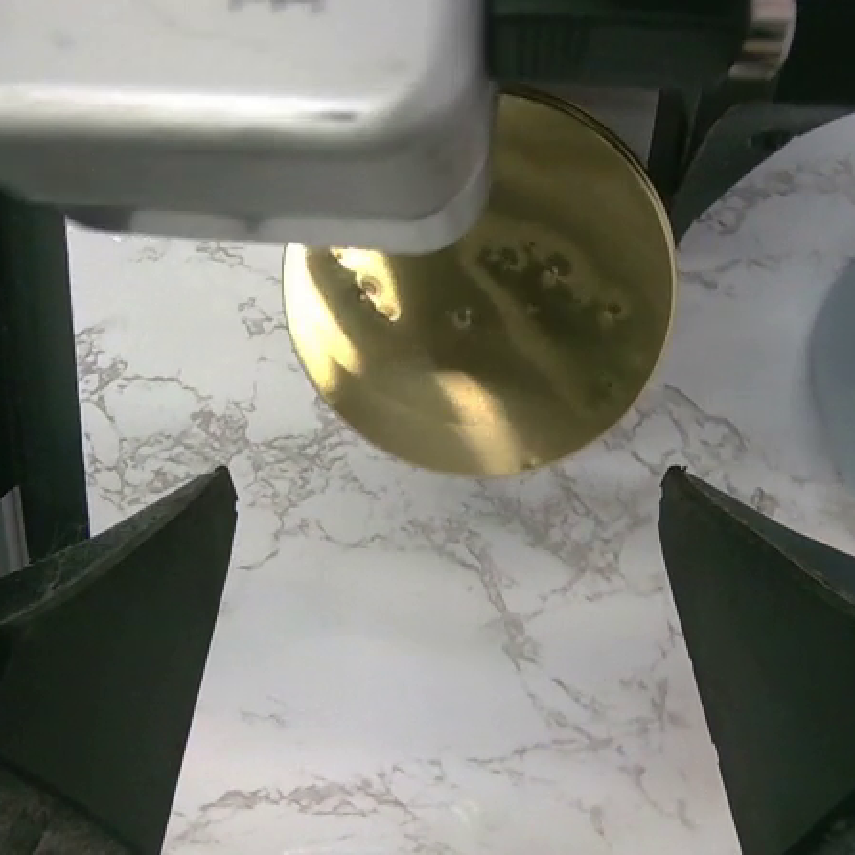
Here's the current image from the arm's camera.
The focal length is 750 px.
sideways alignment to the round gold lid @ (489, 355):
right: 0.9 cm
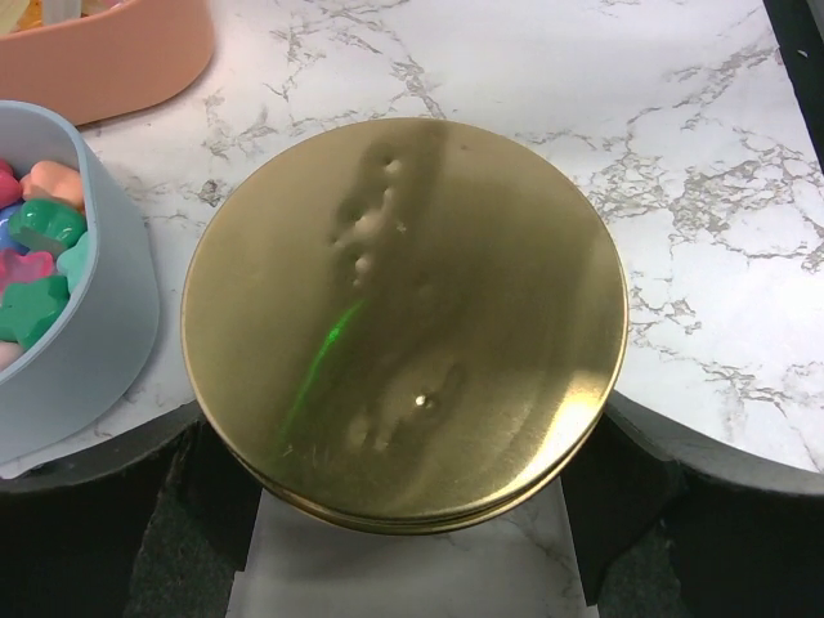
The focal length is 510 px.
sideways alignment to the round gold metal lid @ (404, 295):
left: 0.1 cm
